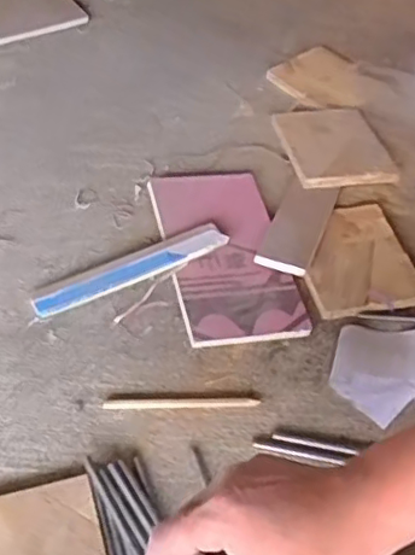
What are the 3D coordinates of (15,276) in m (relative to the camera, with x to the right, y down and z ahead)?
(-0.187, -0.001, 0.677)

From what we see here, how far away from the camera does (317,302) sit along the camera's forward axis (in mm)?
686

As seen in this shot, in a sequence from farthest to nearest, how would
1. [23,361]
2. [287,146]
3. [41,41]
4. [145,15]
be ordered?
[145,15], [41,41], [287,146], [23,361]

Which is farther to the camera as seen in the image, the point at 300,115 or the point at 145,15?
the point at 145,15

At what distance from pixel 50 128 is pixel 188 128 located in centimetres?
17.0

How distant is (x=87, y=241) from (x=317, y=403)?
0.282 metres

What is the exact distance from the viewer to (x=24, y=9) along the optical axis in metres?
1.032

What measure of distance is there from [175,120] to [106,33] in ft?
0.732

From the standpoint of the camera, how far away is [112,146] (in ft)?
2.721

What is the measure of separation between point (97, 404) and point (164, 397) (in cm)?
5.8

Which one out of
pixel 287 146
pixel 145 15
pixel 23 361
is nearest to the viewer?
pixel 23 361

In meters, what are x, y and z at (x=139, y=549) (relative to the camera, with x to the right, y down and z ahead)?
(-0.049, 0.194, 0.502)

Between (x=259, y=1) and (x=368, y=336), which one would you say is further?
(x=259, y=1)

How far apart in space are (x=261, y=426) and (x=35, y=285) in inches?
10.02

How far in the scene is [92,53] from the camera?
965mm

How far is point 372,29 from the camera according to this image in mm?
1120

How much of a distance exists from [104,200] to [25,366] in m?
0.228

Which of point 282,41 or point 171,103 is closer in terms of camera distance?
point 171,103

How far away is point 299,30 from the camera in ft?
3.597

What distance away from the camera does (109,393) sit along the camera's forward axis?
59.7 cm

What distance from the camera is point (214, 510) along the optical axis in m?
0.353

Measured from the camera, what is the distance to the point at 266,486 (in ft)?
1.183

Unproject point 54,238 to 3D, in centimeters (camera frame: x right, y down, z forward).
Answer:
(-15.7, -4.0, 71.7)
